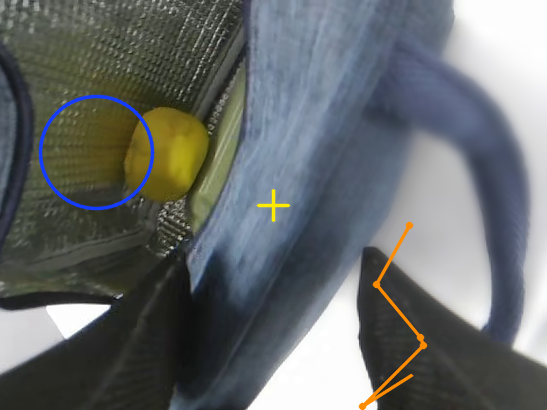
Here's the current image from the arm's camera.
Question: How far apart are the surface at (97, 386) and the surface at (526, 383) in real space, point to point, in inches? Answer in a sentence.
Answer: I'd say 2.4 inches.

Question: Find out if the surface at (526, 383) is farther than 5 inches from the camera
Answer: no

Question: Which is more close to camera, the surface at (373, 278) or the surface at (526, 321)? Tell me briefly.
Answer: The surface at (373, 278), it seems.

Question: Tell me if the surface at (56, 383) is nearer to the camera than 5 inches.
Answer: yes

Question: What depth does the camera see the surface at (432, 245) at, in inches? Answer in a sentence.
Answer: Its depth is about 8.6 inches.

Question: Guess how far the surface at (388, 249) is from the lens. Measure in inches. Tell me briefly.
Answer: 9.4 inches from the camera.

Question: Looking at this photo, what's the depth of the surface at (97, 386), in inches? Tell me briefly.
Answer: Approximately 2.4 inches.

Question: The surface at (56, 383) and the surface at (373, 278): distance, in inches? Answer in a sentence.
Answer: It comes to 2.7 inches.

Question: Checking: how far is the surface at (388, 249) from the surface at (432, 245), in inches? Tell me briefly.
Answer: Estimated: 1.0 inches.

